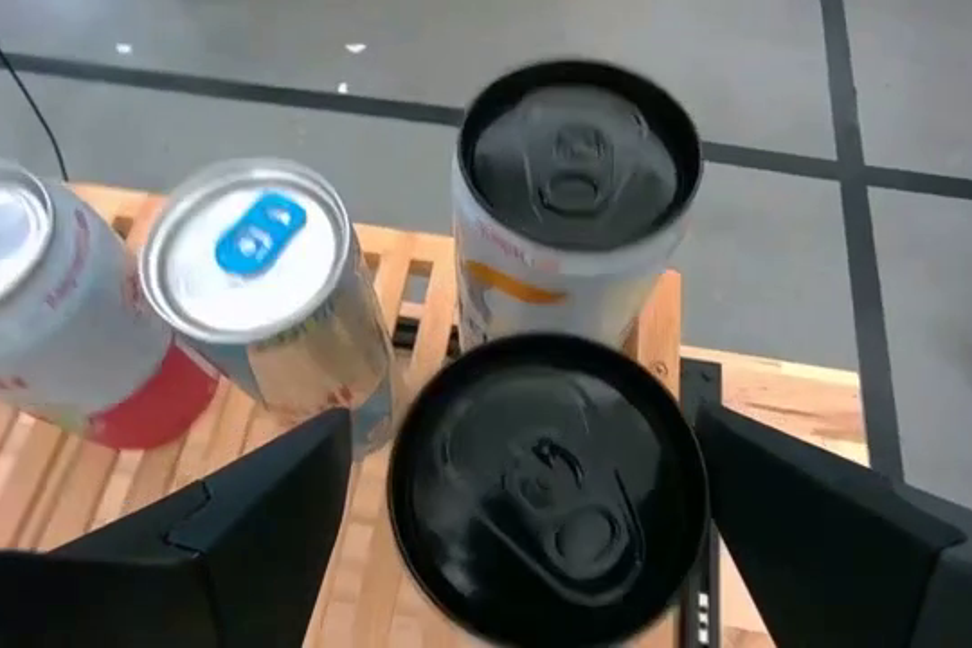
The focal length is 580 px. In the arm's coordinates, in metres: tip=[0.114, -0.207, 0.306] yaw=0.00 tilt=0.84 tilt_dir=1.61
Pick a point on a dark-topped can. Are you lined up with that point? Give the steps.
Dark-topped can: at (546, 486)
Going straight down, the gripper lands at: (530, 426)
Gap right in the picture ~ 0.002 m
Gap up in the picture ~ -0.012 m
Picture right, in the arm's axes = (cos(yaw), sin(yaw)) = (cos(0.00), sin(0.00)) = (1.000, 0.000)
Picture up, in the arm's axes = (-sin(yaw), cos(yaw)) = (0.000, 1.000)
Move = gap right * picture right + gap up * picture up = 0.002 * (1.000, 0.000) + (-0.012) * (0.000, 1.000) = (0.002, -0.012) m
Target = tip + move = (0.114, -0.207) + (0.002, -0.012) = (0.116, -0.219) m
Length of the move = sqrt(0.002**2 + (-0.012)**2) = 0.012 m
Lined up (within 0.02 m)? 0.012 < 0.02, so yes
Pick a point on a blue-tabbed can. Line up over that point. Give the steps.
Blue-tabbed can: at (272, 278)
Going straight down, the gripper lands at: (530, 426)
Gap right in the picture ~ -0.060 m
Gap up in the picture ~ 0.041 m
Picture right, in the arm's axes = (cos(yaw), sin(yaw)) = (cos(0.00), sin(0.00)) = (1.000, 0.000)
Picture up, in the arm's axes = (-sin(yaw), cos(yaw)) = (0.000, 1.000)
Move = gap right * picture right + gap up * picture up = -0.060 * (1.000, 0.000) + 0.041 * (0.000, 1.000) = (-0.060, 0.041) m
Target = tip + move = (0.114, -0.207) + (-0.060, 0.041) = (0.054, -0.166) m
Length of the move = sqrt((-0.060)**2 + 0.041**2) = 0.073 m
Lined up before moving (within 0.02 m)? 0.073 >= 0.02, so no
